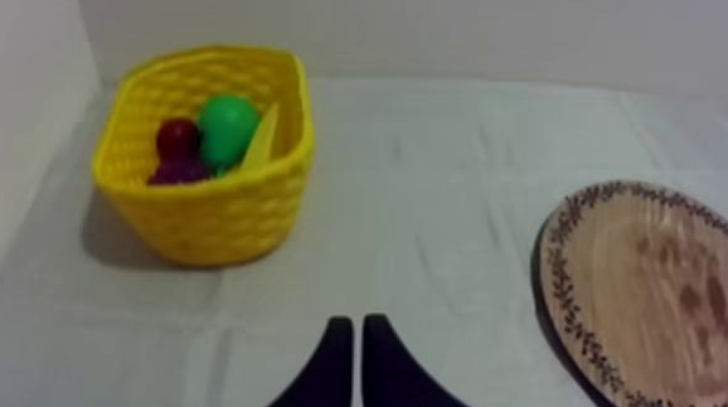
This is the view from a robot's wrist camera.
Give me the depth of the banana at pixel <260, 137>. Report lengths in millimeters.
The banana at pixel <260, 137> sits about 456 millimeters away.
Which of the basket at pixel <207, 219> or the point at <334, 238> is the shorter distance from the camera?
It looks like the basket at pixel <207, 219> is nearer.
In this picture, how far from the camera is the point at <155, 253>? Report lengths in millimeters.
That's 411 millimeters.
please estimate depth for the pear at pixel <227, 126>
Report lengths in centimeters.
Maybe 45.5 centimeters.
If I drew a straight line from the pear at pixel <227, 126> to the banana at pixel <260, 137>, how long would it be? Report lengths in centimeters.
They're about 3.5 centimeters apart.
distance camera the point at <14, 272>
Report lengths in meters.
The camera is 0.387 meters from the point at <14, 272>.
